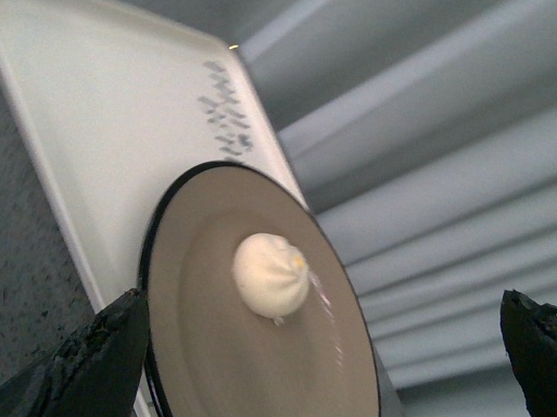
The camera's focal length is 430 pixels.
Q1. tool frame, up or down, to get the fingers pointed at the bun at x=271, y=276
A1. down

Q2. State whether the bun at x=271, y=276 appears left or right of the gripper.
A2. left

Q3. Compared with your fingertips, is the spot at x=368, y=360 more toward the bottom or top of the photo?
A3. bottom

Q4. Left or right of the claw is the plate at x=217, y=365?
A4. left

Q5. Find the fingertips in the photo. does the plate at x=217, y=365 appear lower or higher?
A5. lower

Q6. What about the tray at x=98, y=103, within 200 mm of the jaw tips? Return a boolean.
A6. false

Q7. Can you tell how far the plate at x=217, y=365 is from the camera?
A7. 242 mm

